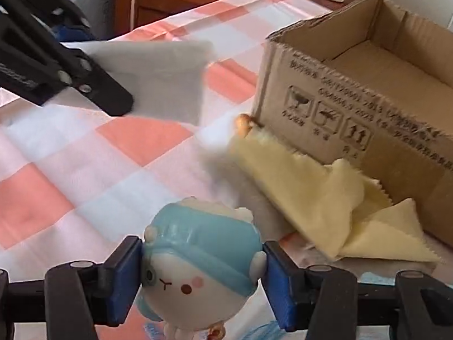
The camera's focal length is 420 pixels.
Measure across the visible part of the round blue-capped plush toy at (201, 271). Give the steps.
Physical span ≈ 4.7 cm
Opposite edges: (194, 338), (210, 202)
Span in pixels = √((210 − 194)² + (338 − 202)²) = 137 px
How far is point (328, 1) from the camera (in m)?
0.751
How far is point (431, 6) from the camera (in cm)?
94.8
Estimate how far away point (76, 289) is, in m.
0.086
